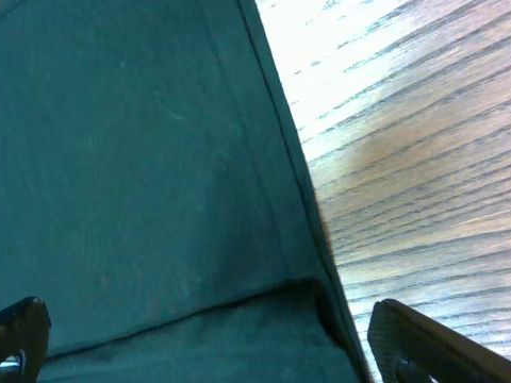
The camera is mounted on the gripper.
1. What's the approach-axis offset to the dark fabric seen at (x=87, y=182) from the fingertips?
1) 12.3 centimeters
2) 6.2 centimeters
1) 12.3 centimeters
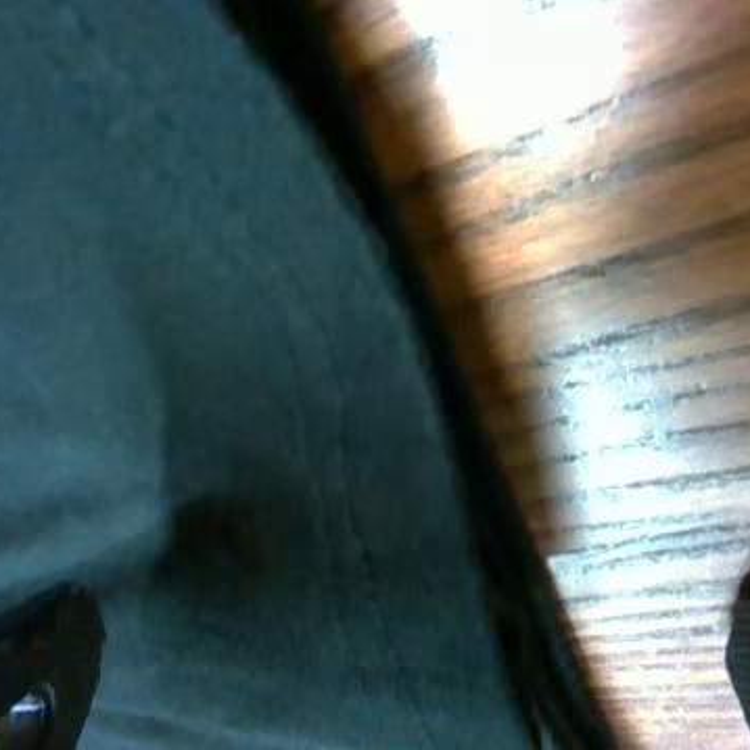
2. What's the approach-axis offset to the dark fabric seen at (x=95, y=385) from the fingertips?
1.7 centimeters.
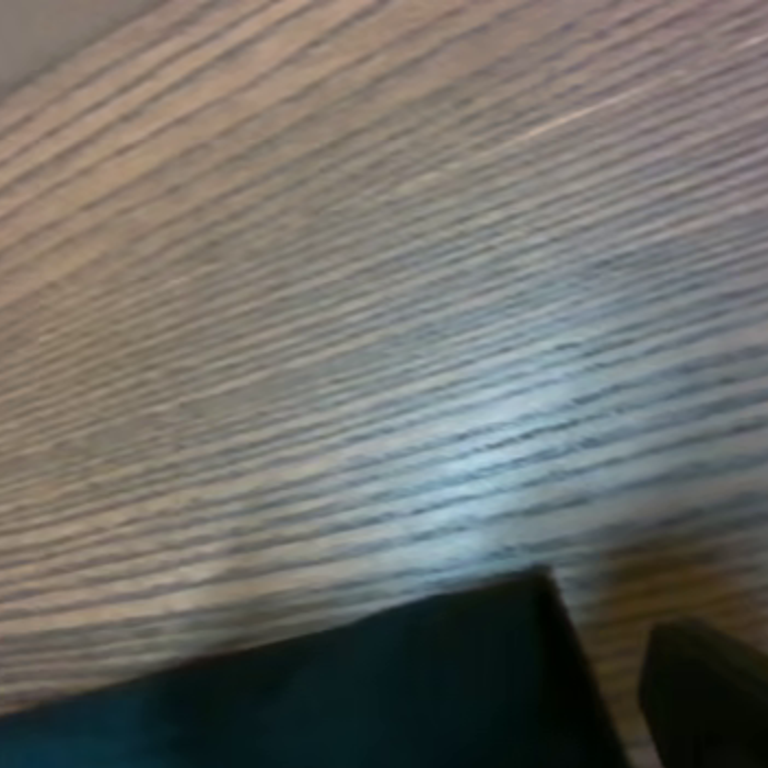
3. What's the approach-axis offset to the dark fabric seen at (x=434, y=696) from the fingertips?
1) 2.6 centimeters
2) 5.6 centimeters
1) 2.6 centimeters
